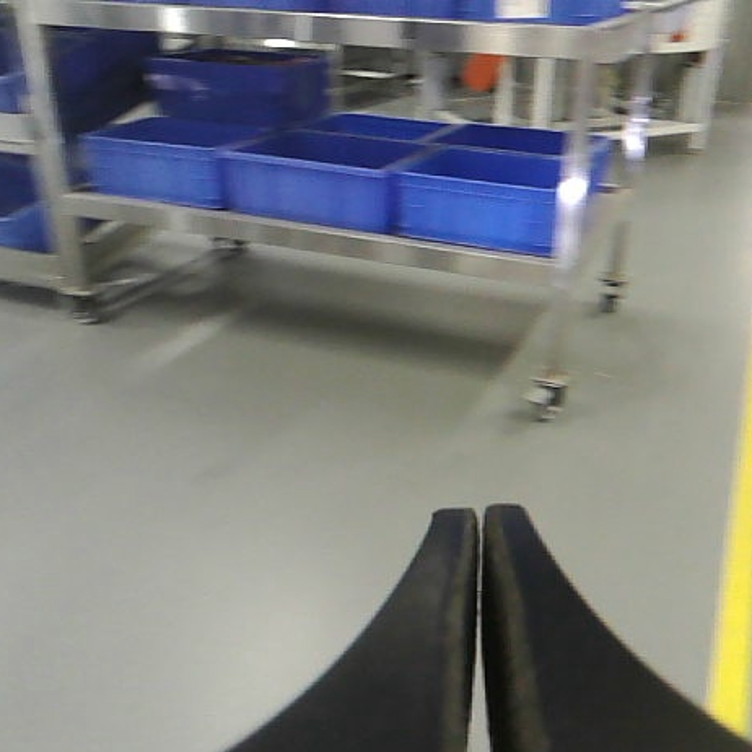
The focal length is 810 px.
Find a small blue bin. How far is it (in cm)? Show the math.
Location: (370, 126)
Endpoints: (320, 120), (438, 133)
Apparent span = √((438 − 320)² + (133 − 120)²) = 119 px
True span ≈ 38.0 cm
Depth = focal length × true span / apparent span = 810 × 38.0 / 119 = 258.7 cm
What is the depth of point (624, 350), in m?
2.36
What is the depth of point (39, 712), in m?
1.20
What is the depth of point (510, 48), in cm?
167.0
